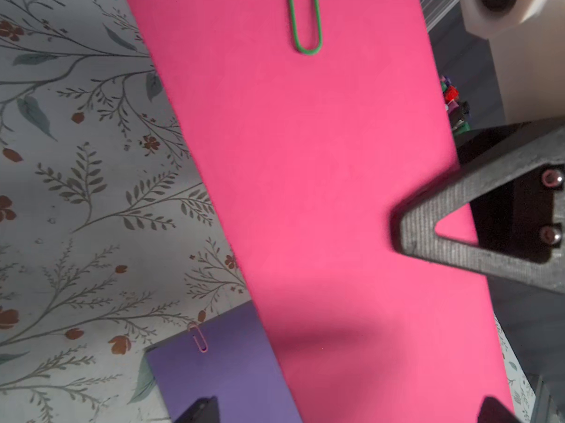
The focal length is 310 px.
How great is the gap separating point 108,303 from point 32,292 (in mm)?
37

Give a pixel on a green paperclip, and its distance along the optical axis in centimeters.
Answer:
(304, 14), 9.9 centimeters

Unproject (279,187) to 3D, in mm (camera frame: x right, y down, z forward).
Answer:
(0, -7, 99)

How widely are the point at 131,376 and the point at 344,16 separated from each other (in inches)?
8.69

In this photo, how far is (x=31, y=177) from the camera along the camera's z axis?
0.24 metres

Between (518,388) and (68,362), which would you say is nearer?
(68,362)

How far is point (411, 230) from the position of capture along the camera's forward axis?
101mm

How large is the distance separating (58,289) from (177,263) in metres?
0.07

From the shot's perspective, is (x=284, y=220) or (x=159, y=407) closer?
(x=284, y=220)

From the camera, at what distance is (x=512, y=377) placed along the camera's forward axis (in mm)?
464

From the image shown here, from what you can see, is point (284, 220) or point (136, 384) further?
point (136, 384)

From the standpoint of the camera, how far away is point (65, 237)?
231 mm

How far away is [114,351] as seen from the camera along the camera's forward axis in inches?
8.42

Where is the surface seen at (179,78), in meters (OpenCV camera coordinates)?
(-0.026, -0.033, 0.095)

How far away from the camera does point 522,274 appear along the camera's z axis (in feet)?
0.35

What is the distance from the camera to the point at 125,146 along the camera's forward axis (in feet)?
0.92

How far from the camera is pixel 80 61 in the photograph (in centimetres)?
29.5

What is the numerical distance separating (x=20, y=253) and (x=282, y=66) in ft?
0.66
